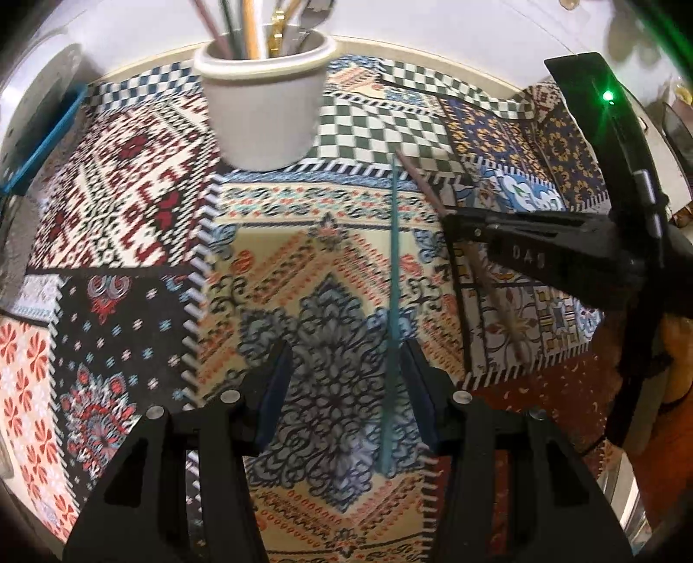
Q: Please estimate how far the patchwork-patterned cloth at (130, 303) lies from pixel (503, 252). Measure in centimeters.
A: 21.3
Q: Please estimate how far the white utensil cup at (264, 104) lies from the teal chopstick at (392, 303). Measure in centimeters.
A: 14.3
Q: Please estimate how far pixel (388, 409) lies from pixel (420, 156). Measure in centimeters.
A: 20.4
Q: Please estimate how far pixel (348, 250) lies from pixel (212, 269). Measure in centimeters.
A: 8.8
